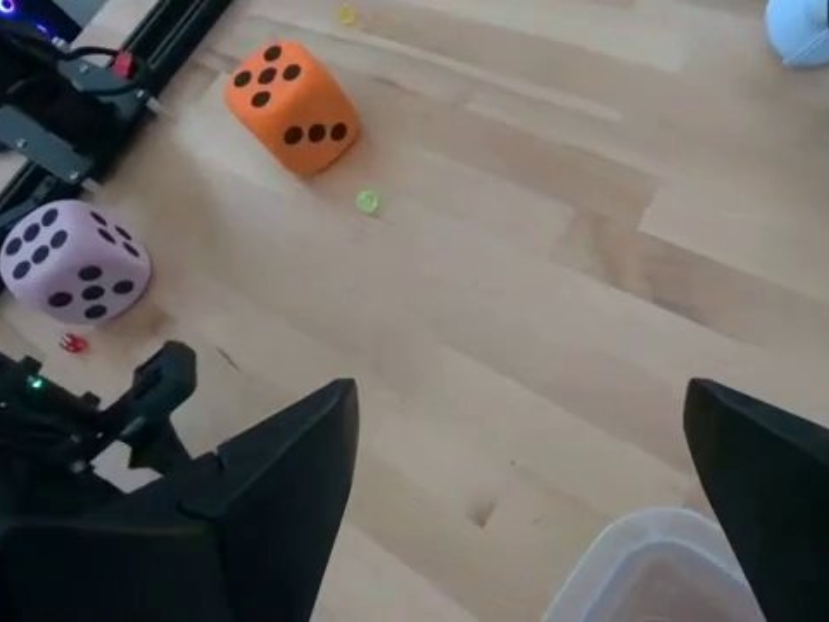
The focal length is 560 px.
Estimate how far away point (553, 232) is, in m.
0.43
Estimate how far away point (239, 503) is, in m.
0.06
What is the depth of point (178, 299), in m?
0.50
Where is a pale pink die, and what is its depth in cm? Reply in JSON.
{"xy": [75, 260], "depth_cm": 44.7}
